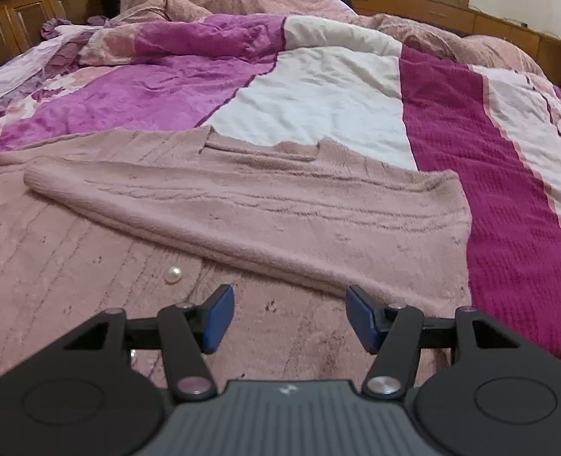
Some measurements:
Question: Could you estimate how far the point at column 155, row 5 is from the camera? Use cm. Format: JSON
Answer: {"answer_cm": 82}

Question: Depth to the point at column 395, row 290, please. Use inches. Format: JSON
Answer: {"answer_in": 8}

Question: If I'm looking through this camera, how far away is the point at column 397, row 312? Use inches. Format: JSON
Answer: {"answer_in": 4}

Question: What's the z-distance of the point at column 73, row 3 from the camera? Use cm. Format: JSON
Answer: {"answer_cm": 104}

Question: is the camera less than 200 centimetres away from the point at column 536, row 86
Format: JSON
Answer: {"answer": true}

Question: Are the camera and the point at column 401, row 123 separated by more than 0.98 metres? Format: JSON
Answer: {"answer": false}

